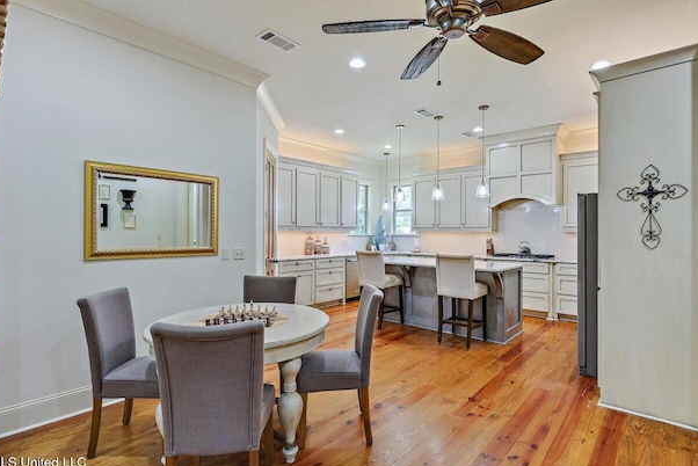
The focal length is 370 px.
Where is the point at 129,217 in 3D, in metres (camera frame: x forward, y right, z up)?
(2.87, -1.69, 0.12)

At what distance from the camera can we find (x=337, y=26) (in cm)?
202

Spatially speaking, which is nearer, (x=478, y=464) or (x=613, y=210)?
(x=478, y=464)

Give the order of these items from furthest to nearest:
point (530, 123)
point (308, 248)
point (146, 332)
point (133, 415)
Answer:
point (308, 248), point (530, 123), point (133, 415), point (146, 332)

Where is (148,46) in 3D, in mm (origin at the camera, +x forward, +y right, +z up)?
(2930, -1566, 1459)

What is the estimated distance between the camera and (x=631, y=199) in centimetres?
250

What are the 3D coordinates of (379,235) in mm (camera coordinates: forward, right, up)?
(7616, 645, -61)

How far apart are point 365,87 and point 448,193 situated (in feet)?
11.0

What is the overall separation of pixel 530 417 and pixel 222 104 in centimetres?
354

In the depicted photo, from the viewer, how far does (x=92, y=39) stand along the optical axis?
105 inches

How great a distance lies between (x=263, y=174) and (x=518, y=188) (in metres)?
3.87

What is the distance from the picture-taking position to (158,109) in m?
2.99

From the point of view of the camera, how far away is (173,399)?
4.97 feet

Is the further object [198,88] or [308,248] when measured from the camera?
[308,248]

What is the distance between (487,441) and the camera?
2.21 m

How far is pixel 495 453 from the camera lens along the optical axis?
82.1 inches

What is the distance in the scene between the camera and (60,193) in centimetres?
255

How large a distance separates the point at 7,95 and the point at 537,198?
19.2 feet

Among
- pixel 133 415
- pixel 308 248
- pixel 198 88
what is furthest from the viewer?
pixel 308 248

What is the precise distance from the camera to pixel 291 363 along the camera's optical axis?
1.99 m

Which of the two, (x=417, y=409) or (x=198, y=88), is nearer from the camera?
(x=417, y=409)

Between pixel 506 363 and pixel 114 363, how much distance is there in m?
3.23

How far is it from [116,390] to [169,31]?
2.59 meters
